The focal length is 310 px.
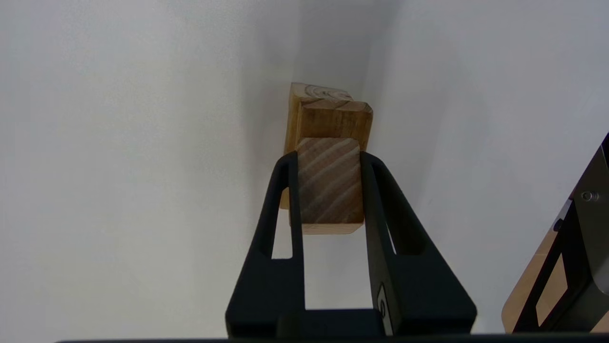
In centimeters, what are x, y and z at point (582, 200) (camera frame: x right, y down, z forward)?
(24.5, 2.3, 27.3)

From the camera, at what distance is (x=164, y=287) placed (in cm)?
22.3

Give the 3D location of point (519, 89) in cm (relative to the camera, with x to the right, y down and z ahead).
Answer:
(11.6, -4.7, 16.8)

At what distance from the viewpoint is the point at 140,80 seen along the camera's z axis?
15.1 cm

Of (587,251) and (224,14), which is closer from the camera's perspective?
(224,14)

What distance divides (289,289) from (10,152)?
0.609 feet

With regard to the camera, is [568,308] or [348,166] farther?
[568,308]

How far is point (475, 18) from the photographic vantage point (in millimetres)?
148

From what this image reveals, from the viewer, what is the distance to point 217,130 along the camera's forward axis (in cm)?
16.7

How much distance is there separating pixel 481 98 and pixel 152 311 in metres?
0.270

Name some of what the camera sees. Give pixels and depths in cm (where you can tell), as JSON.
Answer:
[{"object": "rectangular block", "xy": [335, 121], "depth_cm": 11.7}, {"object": "triangular block", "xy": [329, 180], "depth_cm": 11.5}, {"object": "arched block", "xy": [304, 93]}]

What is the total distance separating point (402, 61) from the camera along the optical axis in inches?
6.13

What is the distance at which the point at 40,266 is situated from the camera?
0.670ft

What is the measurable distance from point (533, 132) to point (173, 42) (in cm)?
20.4

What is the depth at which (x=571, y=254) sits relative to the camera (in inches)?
11.10

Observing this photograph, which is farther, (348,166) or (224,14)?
(224,14)

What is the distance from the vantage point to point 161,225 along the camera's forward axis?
19.5 centimetres

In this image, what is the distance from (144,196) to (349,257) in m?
0.141
